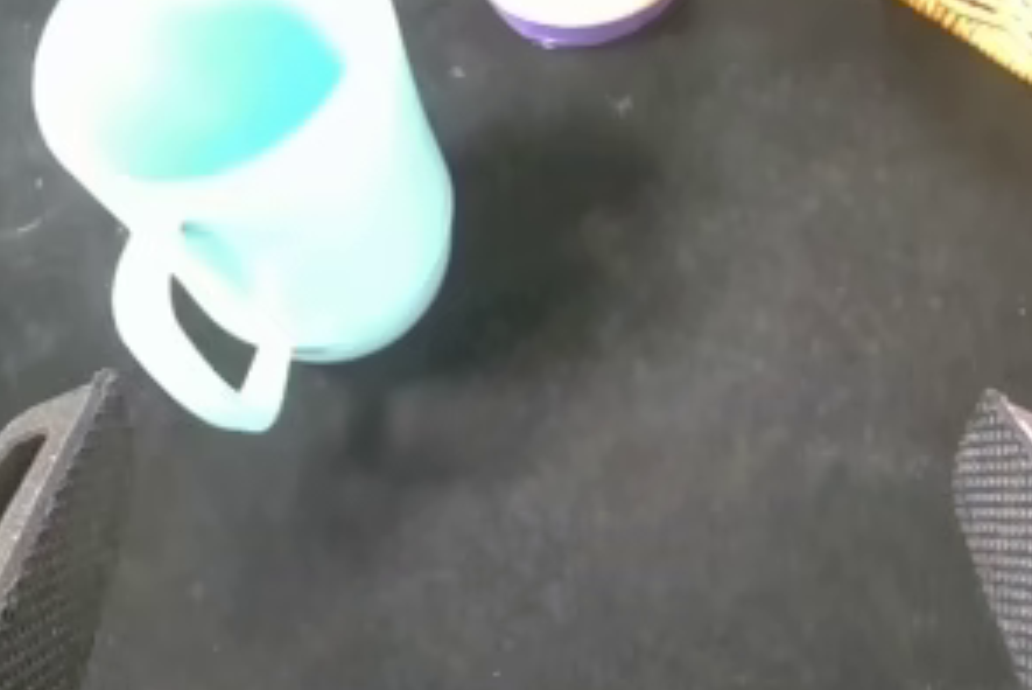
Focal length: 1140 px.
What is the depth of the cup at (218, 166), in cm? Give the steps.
Actual size ≈ 7.2 cm
Edges: (109, 209), (415, 90)
Size in the image = sqrt((415 - 109)^2 + (209 - 90)^2) = 328 px
Distance from the camera = focal length * actual size / size in the image = 1140 * 7.2 / 328 = 25.0 cm
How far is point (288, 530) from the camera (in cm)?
29.6
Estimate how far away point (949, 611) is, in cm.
25.1
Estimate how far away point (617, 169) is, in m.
0.31
